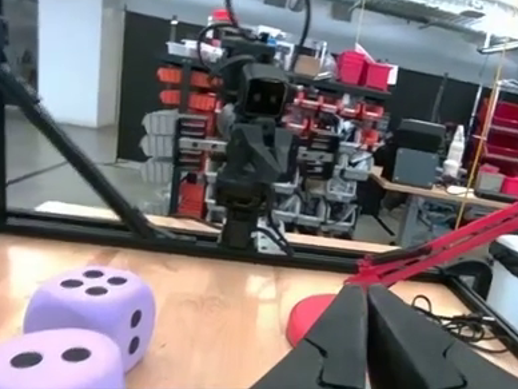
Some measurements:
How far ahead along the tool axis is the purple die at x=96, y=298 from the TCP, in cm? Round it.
The purple die at x=96, y=298: 22 cm.

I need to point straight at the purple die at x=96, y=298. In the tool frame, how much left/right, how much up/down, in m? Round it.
The gripper should go 0.20 m to the left and 0.12 m down.

